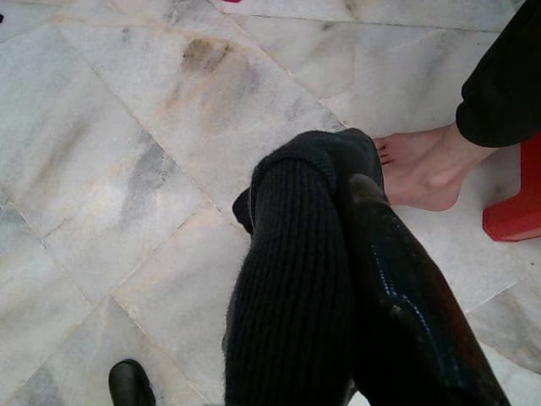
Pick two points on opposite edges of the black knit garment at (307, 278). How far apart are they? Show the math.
Actual size: about 2.1 cm
Edge pixels: (238, 278), (349, 278)
Size in pixels = 349 - 238 = 111 px
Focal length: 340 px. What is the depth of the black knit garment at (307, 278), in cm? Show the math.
Distance from the camera = focal length * actual size / size in pixels = 340 * 2.1 / 111 = 6.4 cm
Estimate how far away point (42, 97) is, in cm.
78.0
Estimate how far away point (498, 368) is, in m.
0.62
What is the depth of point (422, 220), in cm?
66.5
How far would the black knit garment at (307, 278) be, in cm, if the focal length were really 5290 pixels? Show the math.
Distance from the camera = focal length * actual size / size in pixels = 5290 * 2.1 / 111 = 100.1 cm
